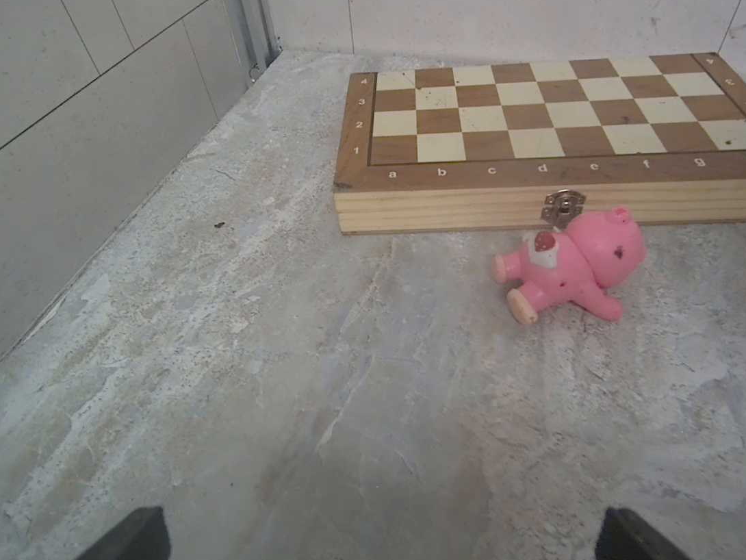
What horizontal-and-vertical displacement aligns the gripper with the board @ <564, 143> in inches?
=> 4.0 inches to the right and 1.2 inches up, then it's aligned.
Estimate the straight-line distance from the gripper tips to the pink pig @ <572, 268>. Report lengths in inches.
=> The pink pig @ <572, 268> is 5.8 inches away.
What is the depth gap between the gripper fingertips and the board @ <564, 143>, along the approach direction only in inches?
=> 7.5 inches forward.
